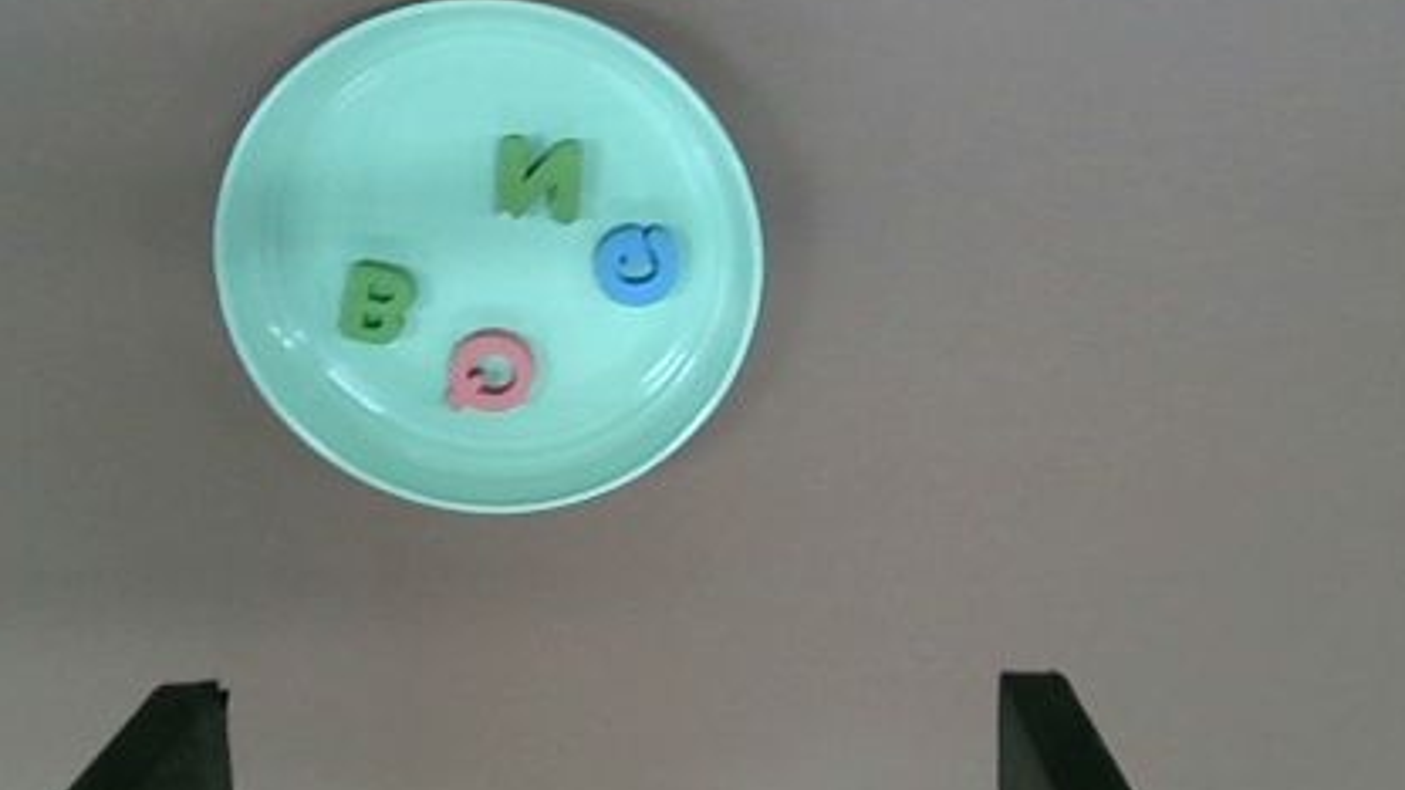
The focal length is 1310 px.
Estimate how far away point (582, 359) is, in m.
0.51
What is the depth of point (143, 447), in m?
0.52
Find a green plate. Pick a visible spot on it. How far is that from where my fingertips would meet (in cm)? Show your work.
Where the fingertips would meet: pixel (613, 700), depth ≈ 16.4 cm
Green plate: pixel (484, 238), depth ≈ 49.6 cm
Forward = object depth − fingertip depth = 49.6 − 16.4 = 33.2 cm
Right of the fingertips ≈ -7.1 cm
Down from the fingertips ≈ -5.5 cm
Distance = √(forward² + right² + down²) = √(33.2² + (-7.1)² + (-5.5)²) = 34.4 cm
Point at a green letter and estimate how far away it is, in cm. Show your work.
Pixel: (379, 288)
Edges: (365, 342), (388, 264)
Size in the image = √((388 − 365)² + (342 − 264)²) = 81 px
True size ≈ 3.2 cm
Depth = focal length × true size / size in the image = 1310 × 3.2 / 81 = 51.8 cm
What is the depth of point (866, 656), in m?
0.56
